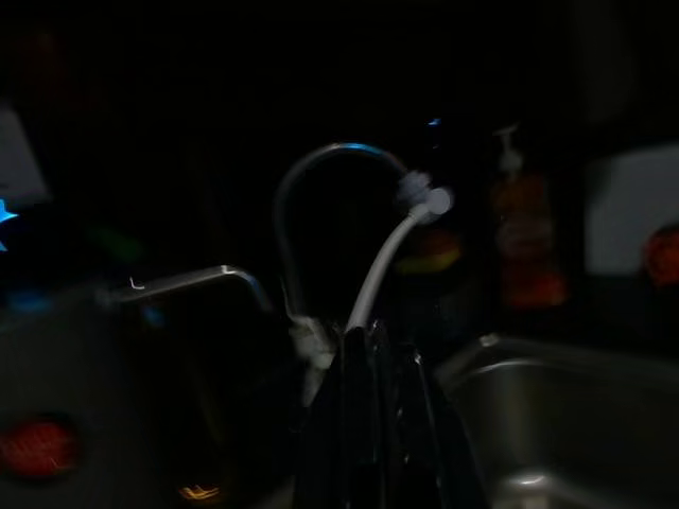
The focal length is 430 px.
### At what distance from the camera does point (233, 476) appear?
About 42.3 cm

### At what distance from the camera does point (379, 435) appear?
About 7.0 cm

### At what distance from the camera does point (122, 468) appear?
About 29.4 cm

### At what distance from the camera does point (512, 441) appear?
About 55.3 cm

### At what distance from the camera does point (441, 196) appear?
About 44.9 cm

